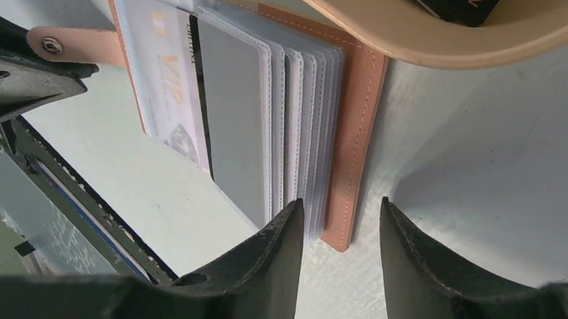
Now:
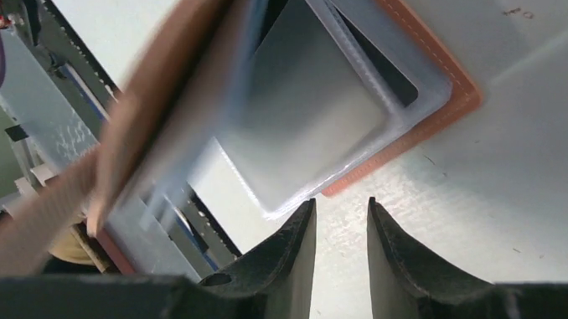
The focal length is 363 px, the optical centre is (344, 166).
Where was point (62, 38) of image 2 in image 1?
[29, 139]
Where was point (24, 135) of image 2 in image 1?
[32, 248]
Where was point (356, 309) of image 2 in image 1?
hidden
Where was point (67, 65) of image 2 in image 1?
[38, 162]
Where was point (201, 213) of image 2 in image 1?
[150, 258]
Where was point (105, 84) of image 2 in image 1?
[63, 166]
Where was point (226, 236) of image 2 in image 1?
[172, 273]
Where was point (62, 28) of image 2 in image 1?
[27, 130]
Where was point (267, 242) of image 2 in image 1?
on the gripper
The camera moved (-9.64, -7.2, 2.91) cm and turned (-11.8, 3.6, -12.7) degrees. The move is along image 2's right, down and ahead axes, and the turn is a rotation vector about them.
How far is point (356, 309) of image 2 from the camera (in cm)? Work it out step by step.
Match in image 1: hidden, so can't triangulate
Depth ≈ 24.1 cm
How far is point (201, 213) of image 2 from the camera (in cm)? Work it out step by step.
Match in image 1: (150, 258)
Lens distortion: small
With the camera's turn undone = (150, 258) rotated by (11.8, -3.6, 12.7) degrees = (116, 136)
Parallax in x = 116 - 201 = -85 px
Pixels from centre = 116 - 344 = -228 px
Depth = (focal length * move right - pixels from centre * move ahead) / parallax = (363 * (-9.64) - (-228) * 2.91) / (-85) = (-3499.32 - (-663.48)) / (-85) = -2835.84 / (-85) = 33.4 cm
